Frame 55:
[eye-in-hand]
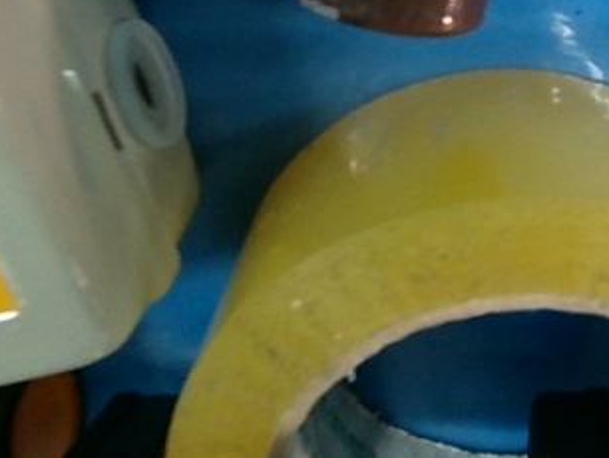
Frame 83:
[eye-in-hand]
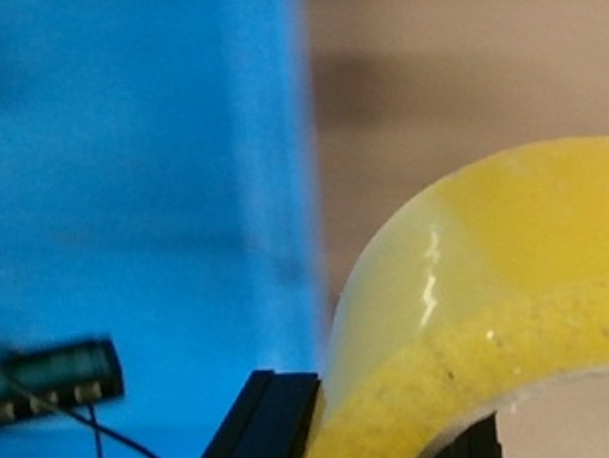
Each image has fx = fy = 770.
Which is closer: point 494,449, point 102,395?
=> point 494,449
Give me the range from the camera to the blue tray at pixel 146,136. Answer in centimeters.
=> roughly 27.6 centimeters
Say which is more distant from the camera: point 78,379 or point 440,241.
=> point 78,379
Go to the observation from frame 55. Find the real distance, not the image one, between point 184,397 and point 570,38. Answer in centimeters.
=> roughly 8.5 centimeters
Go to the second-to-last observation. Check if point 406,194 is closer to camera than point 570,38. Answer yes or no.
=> yes
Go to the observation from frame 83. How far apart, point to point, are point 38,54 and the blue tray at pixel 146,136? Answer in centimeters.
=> roughly 4.3 centimeters
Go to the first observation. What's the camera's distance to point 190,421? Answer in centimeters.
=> roughly 11.4 centimeters
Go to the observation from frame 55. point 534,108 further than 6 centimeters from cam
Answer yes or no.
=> yes
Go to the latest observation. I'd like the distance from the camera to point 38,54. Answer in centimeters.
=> roughly 26.4 centimeters
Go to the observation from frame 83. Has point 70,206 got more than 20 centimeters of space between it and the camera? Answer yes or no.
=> yes
